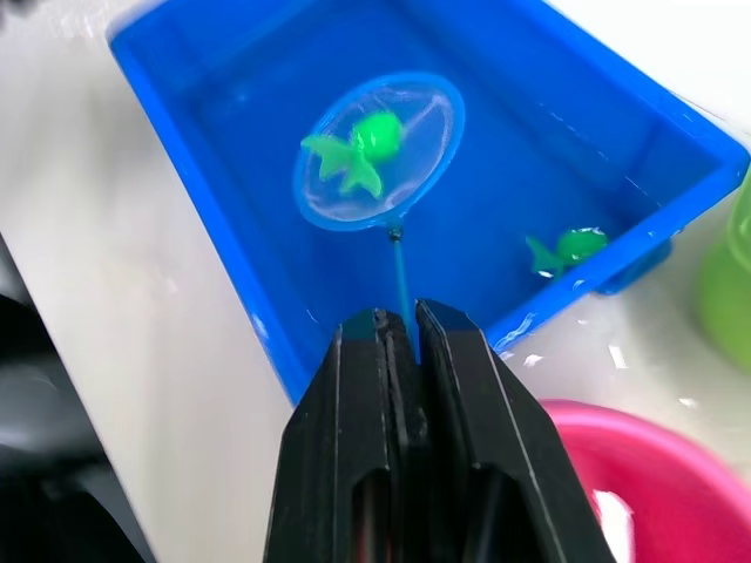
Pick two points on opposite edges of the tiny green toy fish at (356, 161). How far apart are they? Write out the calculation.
Physical span ~ 3.7 cm
Opposite edges: (319, 175), (399, 147)
Span in pixels = sqrt((399 - 319)**2 + (175 - 147)**2) = 85 px
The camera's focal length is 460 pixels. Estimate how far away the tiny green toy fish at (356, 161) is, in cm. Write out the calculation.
Distance = focal length * physical span / span in pixels = 460 * 3.7 / 85 = 20.0 cm
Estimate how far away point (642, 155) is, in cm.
20.4
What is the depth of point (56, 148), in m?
0.384
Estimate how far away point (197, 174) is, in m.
0.224
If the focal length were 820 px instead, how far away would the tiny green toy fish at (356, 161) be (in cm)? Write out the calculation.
Distance = focal length * physical span / span in pixels = 820 * 3.7 / 85 = 35.7 cm
